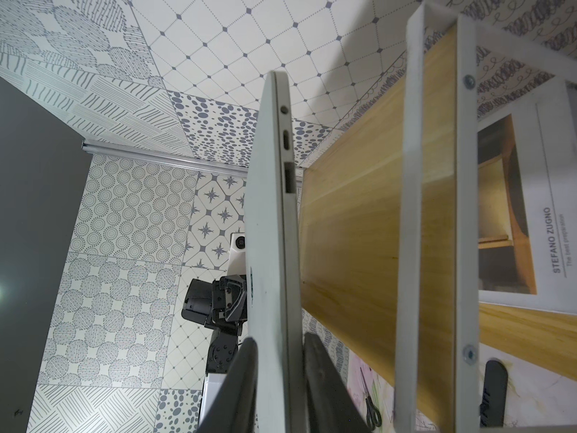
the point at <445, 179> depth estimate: 0.132 m.
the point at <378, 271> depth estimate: 0.179 m.
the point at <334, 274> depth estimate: 0.251 m.
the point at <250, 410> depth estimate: 0.071 m.
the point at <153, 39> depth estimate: 0.327 m.
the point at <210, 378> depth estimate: 0.478 m.
